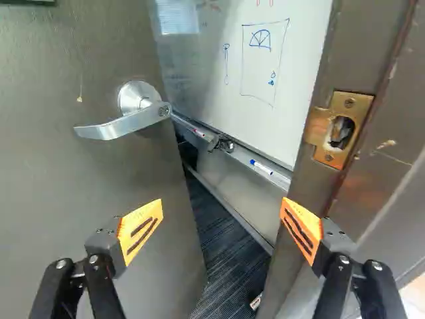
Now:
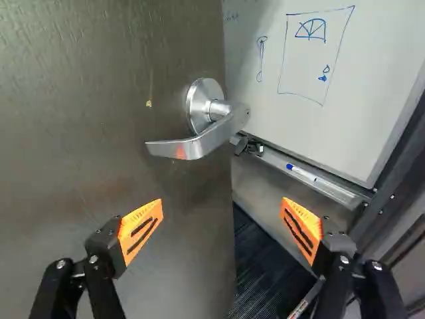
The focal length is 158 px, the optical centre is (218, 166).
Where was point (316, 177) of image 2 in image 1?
[272, 171]
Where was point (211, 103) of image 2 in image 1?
[141, 100]
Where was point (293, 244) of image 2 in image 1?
[264, 236]
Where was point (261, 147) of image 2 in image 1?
[231, 144]
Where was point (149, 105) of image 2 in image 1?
[80, 100]
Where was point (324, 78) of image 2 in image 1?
[272, 83]
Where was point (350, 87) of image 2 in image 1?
[290, 90]
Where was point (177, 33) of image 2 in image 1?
[105, 48]
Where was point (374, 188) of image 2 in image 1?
hidden
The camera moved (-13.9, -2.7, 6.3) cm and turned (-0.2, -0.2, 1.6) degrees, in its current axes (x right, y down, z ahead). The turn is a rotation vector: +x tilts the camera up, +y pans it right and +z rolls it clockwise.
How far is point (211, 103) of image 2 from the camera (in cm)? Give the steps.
Same point in image 1: (141, 100)
Lens distortion: small
Corrected for the turn = (141, 100) rotated by (0.2, 0.2, -1.6) degrees = (140, 102)
Parallax in x = 140 - 211 = -71 px
Pixels from centre = 140 - 218 = -78 px
Depth = (focal length * move right - pixels from centre * move ahead) / parallax = (158 * (-13.9) - (-78) * 6.3) / (-71) = (-2196.2 - (-491.4)) / (-71) = -1704.8 / (-71) = 24.0 cm
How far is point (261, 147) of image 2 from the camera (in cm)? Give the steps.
Same point in image 1: (231, 144)
Lens distortion: small
Corrected for the turn = (231, 144) rotated by (0.2, 0.2, -1.6) degrees = (231, 143)
Parallax in x = 231 - 261 = -30 px
Pixels from centre = 231 - 218 = 13 px
Depth = (focal length * move right - pixels from centre * move ahead) / parallax = (158 * (-13.9) - 13 * 6.3) / (-30) = (-2196.2 - 81.9) / (-30) = -2278.1 / (-30) = 75.9 cm
